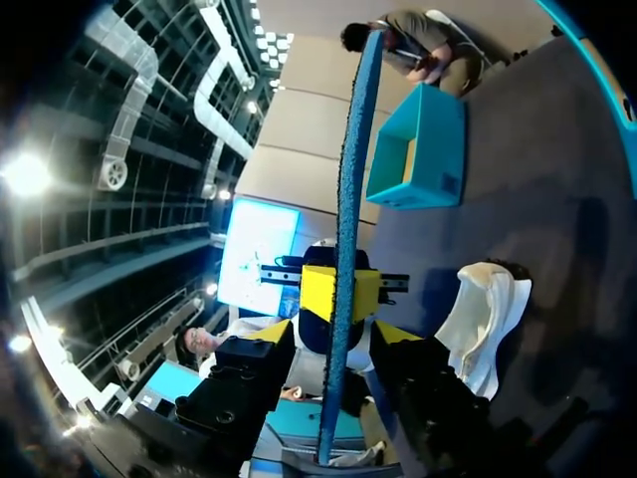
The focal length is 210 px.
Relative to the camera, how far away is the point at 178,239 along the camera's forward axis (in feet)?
15.50

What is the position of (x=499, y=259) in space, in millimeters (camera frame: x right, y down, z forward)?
(287, 25, 279)

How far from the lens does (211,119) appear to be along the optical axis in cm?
389.6

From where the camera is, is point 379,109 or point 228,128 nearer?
point 379,109

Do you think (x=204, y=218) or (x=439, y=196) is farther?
(x=204, y=218)

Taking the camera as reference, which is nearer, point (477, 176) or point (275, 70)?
point (477, 176)

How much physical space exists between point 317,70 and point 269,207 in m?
1.77

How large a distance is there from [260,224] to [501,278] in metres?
1.89

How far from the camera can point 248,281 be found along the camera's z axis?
1857 mm

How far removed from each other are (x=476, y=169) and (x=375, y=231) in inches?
25.48

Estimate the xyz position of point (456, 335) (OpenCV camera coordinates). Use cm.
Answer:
(18.4, 13.4, 25.2)

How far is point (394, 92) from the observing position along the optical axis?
1955mm

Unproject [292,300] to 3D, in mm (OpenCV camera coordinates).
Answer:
(-448, 608, 2223)

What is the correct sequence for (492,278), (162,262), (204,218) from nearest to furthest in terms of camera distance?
(492,278)
(162,262)
(204,218)

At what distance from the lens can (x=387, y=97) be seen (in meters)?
2.00

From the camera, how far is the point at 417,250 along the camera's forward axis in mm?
577

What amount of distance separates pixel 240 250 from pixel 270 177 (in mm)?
786

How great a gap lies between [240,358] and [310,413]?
110.77 inches

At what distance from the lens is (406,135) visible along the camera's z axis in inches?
27.37

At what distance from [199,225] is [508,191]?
6.99 metres

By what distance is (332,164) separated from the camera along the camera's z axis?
2161mm

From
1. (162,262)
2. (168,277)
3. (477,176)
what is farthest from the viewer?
(168,277)

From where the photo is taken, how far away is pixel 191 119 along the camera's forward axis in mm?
3555
